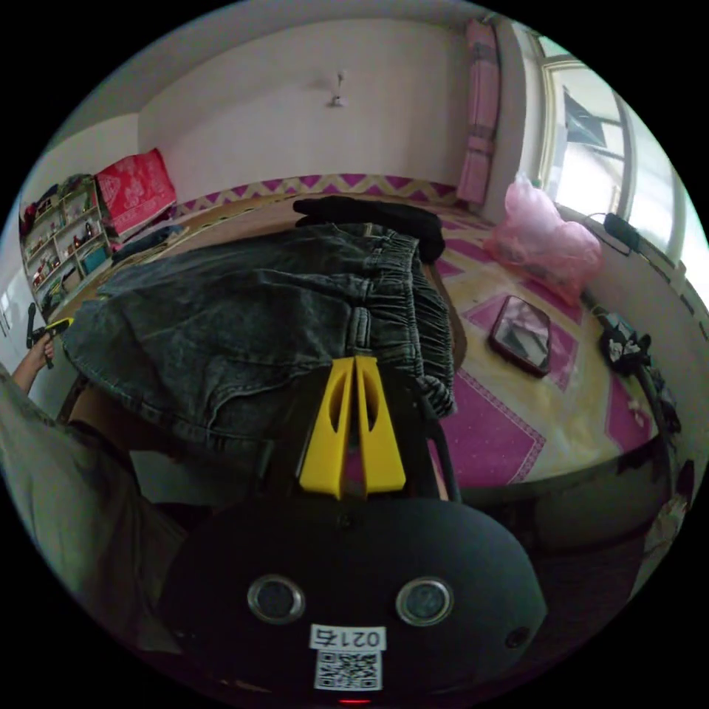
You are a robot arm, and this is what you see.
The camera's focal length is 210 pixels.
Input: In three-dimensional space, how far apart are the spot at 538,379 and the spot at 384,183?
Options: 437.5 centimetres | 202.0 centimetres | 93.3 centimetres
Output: 202.0 centimetres
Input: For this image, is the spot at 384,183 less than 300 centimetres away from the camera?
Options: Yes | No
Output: Yes
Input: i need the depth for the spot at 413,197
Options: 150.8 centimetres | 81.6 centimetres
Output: 150.8 centimetres
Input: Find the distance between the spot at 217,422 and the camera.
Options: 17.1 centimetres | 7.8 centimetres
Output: 17.1 centimetres
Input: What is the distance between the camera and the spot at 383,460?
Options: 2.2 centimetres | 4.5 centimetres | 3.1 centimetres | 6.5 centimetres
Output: 6.5 centimetres
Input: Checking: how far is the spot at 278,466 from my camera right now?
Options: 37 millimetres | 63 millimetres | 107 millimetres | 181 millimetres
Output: 63 millimetres
